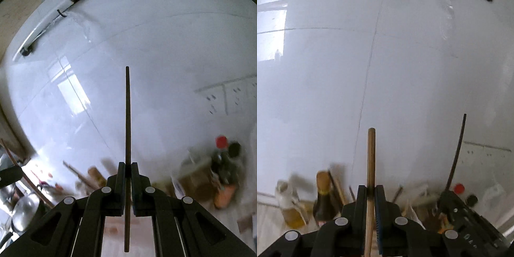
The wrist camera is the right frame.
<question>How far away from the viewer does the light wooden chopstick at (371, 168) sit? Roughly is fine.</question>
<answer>Approx. 13 cm.</answer>
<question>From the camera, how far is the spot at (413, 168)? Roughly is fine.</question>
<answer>Approx. 40 cm.</answer>
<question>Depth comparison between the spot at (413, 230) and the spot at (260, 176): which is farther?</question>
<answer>The spot at (260, 176).</answer>
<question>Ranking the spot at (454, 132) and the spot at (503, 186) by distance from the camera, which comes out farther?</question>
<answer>The spot at (503, 186).</answer>
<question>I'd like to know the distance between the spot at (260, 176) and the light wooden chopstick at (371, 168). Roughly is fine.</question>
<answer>Approx. 42 cm.</answer>
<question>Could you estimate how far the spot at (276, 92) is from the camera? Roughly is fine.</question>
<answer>Approx. 24 cm.</answer>
